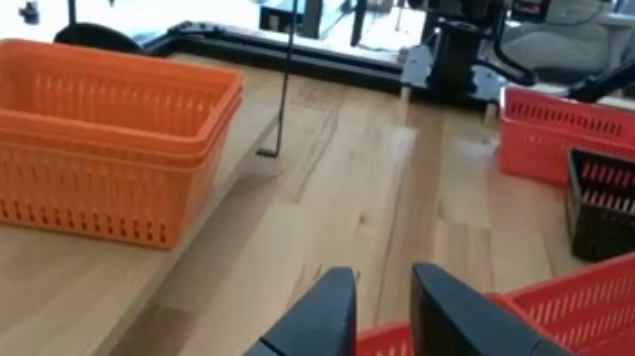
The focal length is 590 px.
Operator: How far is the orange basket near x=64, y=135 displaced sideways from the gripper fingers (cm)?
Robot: left: 13.4
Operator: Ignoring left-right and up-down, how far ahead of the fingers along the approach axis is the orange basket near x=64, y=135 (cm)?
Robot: 17.0
